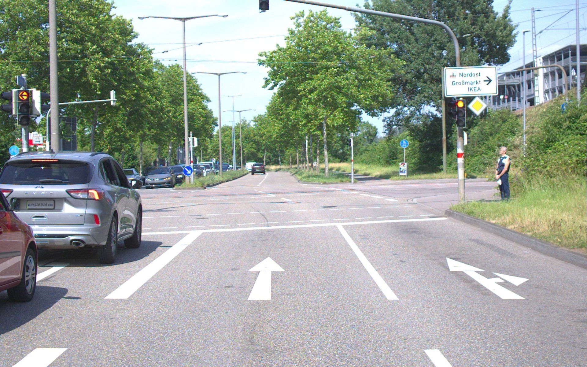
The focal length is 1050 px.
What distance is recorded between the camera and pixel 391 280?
1328cm

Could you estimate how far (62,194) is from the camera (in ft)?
47.5

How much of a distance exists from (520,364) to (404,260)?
816 centimetres

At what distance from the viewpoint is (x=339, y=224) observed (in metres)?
23.9

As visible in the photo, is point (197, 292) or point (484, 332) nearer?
point (484, 332)

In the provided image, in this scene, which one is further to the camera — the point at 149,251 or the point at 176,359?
the point at 149,251

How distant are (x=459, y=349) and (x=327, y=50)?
6739 centimetres

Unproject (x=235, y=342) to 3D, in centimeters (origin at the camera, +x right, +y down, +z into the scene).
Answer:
(-47, 136, 882)

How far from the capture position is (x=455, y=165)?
78.2 meters

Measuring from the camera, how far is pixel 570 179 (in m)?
29.1

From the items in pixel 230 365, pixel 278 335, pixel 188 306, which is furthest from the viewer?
pixel 188 306

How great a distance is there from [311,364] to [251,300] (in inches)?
146

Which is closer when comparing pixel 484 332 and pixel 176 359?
pixel 176 359

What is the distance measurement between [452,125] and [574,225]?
59.7m

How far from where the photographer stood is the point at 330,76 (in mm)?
75219

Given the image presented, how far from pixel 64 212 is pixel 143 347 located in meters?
6.42

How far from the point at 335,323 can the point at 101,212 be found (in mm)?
5793

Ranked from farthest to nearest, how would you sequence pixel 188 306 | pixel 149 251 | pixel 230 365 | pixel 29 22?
pixel 29 22
pixel 149 251
pixel 188 306
pixel 230 365

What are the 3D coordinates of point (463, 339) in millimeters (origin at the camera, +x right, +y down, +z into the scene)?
(1478, 1362, 8996)

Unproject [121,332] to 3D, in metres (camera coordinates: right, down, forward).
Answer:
(-1.51, 1.35, 9.29)

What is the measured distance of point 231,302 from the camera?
1130cm

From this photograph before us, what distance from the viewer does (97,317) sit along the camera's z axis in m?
10.1

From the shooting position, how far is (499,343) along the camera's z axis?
8.74 meters
